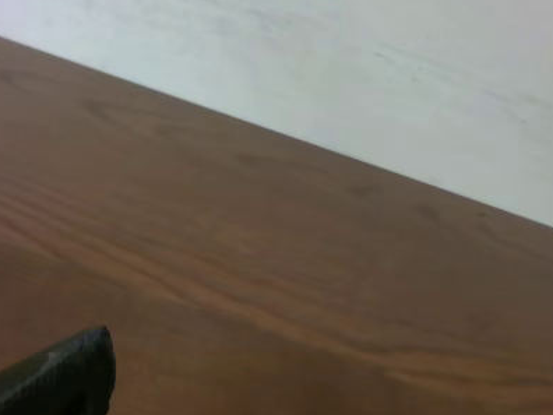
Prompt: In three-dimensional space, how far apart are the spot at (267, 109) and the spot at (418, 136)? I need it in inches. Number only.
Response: 8.1

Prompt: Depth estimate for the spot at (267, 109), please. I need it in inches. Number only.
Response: 24.3

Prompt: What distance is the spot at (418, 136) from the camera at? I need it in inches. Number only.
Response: 22.7

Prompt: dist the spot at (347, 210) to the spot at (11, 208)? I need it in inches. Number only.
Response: 11.9

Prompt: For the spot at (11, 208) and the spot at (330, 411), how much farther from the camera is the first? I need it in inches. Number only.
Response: 3.8

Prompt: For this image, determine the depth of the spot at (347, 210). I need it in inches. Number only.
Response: 19.3

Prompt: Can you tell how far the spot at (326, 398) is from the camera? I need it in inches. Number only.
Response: 11.4

